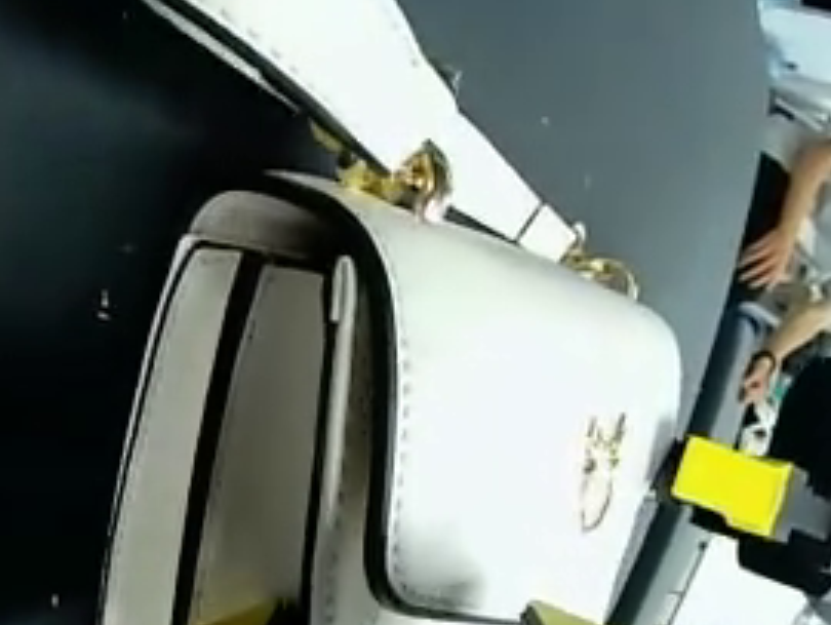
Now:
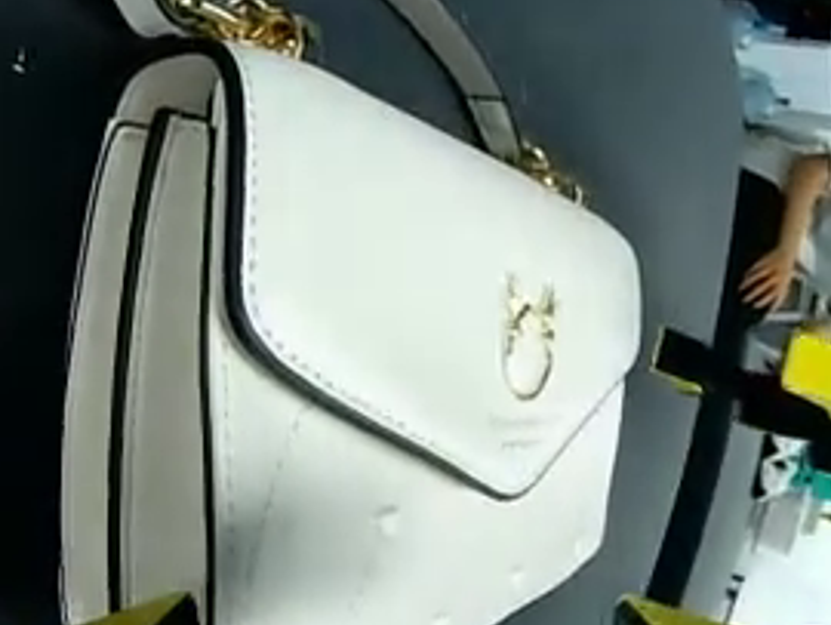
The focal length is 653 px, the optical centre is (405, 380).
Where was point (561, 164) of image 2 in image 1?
[608, 236]
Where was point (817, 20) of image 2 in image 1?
out of view
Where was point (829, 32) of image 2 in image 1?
out of view
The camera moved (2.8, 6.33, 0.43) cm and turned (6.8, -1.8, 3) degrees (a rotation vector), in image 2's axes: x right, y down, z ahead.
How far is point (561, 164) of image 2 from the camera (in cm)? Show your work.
Match in image 1: (608, 236)
Lens distortion: too large to triangulate
Depth ~ 28.7 cm
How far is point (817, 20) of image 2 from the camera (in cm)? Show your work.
Match in image 1: out of view, so can't triangulate
Depth ~ 278.5 cm
